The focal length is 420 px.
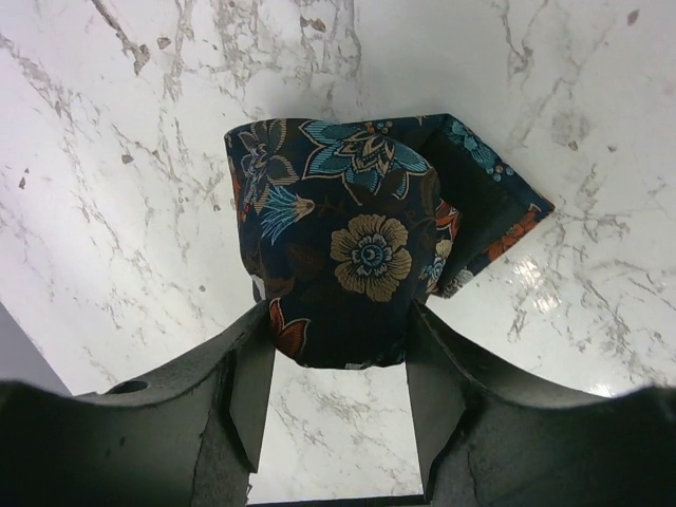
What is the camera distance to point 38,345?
422 mm

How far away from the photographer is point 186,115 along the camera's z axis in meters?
0.22

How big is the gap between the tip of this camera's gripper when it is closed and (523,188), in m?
0.09

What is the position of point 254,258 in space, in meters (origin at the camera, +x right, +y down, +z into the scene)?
(-0.029, 0.001, 0.135)

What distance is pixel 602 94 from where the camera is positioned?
0.471 feet

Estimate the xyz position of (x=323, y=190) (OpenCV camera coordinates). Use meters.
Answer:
(-0.006, -0.019, 0.125)

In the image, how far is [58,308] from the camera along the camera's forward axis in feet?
1.22

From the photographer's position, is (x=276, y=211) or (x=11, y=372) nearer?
(x=276, y=211)

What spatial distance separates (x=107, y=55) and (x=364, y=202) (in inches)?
7.88

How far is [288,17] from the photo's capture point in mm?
179

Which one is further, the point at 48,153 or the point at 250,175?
the point at 48,153

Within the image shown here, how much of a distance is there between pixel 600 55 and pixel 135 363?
37.8 cm

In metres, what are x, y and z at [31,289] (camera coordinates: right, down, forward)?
(-0.291, 0.032, 0.380)

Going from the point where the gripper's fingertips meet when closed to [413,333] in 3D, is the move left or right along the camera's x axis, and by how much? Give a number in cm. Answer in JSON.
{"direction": "right", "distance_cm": 2.2}

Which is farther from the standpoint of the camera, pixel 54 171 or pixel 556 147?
pixel 54 171

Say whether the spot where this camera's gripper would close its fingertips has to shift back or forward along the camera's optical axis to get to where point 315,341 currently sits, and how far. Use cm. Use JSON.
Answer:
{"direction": "back", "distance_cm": 2.6}

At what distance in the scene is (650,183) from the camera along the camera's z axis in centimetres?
14.8

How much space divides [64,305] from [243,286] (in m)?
0.22

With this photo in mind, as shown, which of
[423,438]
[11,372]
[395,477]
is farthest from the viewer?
[11,372]

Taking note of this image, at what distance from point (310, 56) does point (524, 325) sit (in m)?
0.16

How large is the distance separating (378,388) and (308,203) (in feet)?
0.51

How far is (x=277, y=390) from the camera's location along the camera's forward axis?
0.937 feet

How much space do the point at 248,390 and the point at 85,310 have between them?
12.63 inches

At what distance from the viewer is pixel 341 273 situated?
12.4cm

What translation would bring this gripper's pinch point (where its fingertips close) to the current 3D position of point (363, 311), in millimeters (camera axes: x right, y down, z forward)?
(8, -2, -24)

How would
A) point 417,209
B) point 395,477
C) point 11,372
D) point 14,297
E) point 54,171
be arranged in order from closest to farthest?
point 417,209, point 395,477, point 54,171, point 14,297, point 11,372

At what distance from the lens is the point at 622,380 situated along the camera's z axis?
18.1 centimetres
